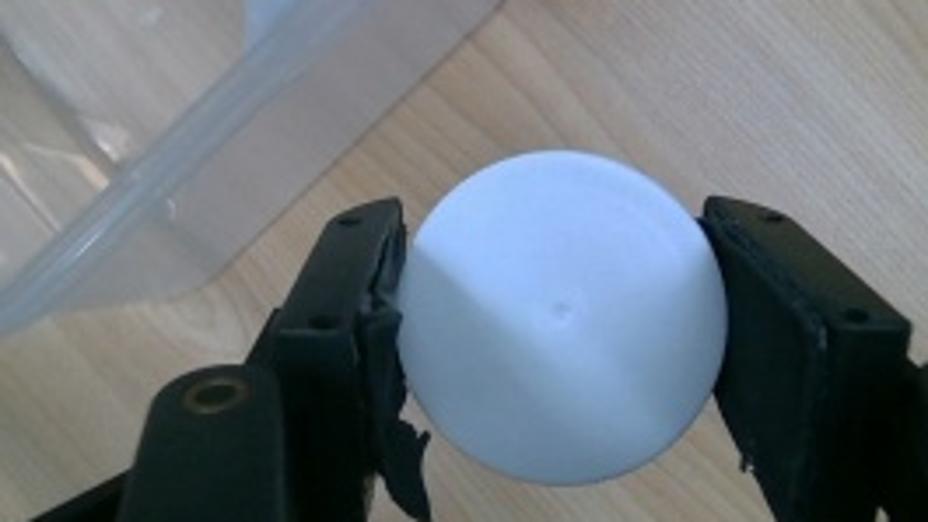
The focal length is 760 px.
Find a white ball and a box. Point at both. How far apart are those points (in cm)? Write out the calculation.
White ball: pixel (558, 292), depth ~ 8.6 cm
Box: pixel (50, 113), depth ~ 23.6 cm
Gap in the image plane ~ 14.9 cm
Depth gap = 23.6 - 8.6 = 15.0 cm
Straight-line distance = sqrt(gap in the image plane**2 + depth gap**2) = sqrt(14.9**2 + 15.0**2) = 21.1 cm
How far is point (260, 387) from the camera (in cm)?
6.9
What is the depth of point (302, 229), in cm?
23.3
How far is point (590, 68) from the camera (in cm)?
23.9
